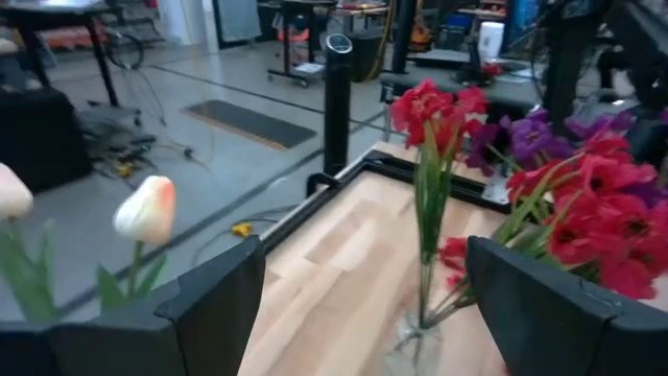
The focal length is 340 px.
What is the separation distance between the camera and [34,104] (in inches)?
76.17

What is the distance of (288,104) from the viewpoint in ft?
12.126

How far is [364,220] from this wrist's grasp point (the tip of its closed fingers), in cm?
56.4

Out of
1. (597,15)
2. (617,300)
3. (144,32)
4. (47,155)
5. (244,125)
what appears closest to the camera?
(617,300)

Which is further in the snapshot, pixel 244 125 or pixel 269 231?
pixel 244 125

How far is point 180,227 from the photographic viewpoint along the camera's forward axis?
6.344 ft

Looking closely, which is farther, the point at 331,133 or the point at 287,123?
the point at 287,123

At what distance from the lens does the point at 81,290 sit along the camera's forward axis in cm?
150.6

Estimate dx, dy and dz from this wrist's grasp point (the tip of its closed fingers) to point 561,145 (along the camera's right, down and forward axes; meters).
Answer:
(0.160, -0.054, 0.145)

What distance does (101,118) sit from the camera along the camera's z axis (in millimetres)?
2905

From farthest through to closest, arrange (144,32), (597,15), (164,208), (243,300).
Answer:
1. (144,32)
2. (597,15)
3. (164,208)
4. (243,300)

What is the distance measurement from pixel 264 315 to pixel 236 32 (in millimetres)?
5946

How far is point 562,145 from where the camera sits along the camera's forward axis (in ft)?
0.836

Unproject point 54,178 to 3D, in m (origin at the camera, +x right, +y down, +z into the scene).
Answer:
(-1.803, -0.084, 2.136)

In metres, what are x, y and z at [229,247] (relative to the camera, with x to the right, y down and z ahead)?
(-0.580, 0.300, 1.816)

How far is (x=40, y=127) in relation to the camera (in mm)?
1988

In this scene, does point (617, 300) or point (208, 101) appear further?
point (208, 101)

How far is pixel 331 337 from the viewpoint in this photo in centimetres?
45.2

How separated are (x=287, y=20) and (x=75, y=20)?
2.099 m

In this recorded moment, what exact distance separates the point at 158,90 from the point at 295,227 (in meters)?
4.027

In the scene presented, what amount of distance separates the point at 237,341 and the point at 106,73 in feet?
11.820

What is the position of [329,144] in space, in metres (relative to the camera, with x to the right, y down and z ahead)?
(-0.040, -0.241, 1.757)

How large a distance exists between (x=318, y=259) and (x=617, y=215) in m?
0.450

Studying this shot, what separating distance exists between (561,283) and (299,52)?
4.976 m

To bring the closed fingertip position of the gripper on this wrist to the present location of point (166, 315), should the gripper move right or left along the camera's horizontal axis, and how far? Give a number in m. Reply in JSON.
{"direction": "left", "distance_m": 0.040}

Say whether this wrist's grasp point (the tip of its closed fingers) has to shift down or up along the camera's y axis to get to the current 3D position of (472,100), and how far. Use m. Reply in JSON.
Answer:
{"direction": "up", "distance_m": 0.105}

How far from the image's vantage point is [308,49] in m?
4.459
